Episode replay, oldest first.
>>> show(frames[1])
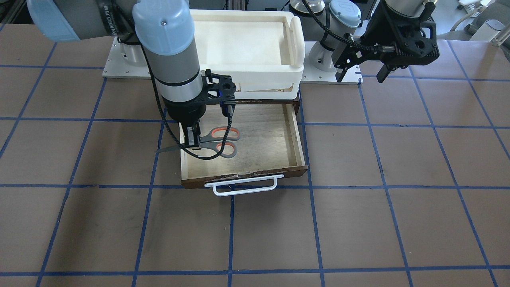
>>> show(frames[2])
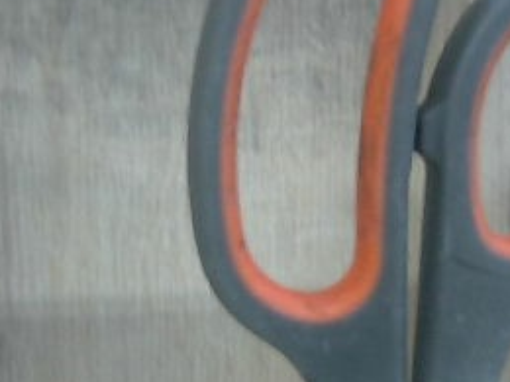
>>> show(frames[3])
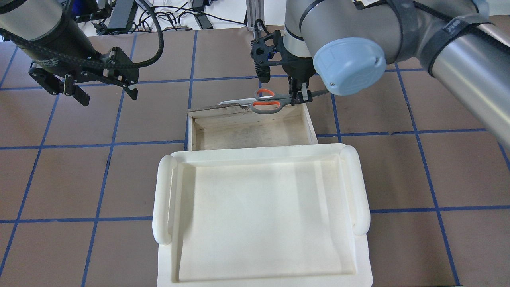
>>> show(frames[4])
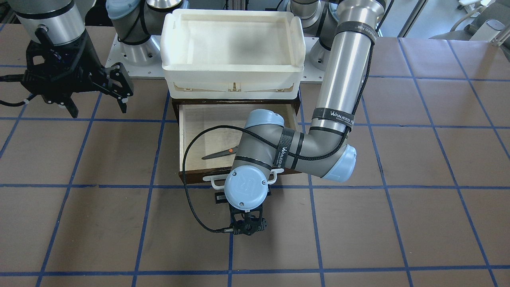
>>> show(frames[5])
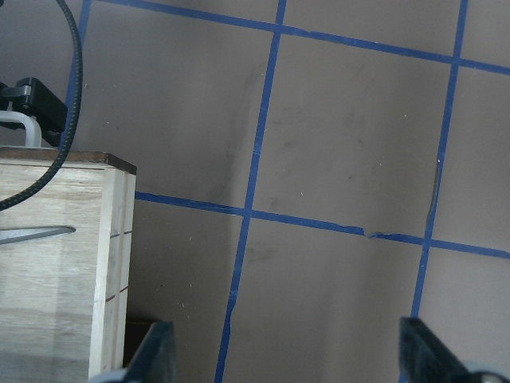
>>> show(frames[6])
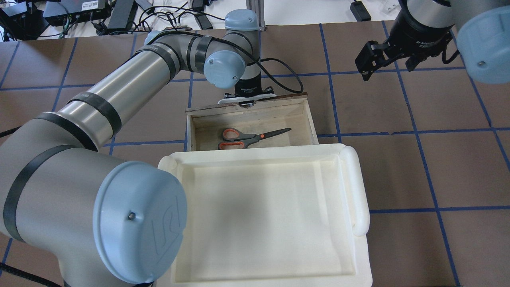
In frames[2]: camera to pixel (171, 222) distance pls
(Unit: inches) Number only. 10.6
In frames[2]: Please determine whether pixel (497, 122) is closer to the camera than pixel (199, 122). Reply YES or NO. NO.
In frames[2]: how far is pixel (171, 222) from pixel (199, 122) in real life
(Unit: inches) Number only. 5.3
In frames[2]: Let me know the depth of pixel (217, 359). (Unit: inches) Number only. 10.9
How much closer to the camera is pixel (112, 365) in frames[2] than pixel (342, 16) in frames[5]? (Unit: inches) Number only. 7.6
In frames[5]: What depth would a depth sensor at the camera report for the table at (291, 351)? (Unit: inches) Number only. 18.6
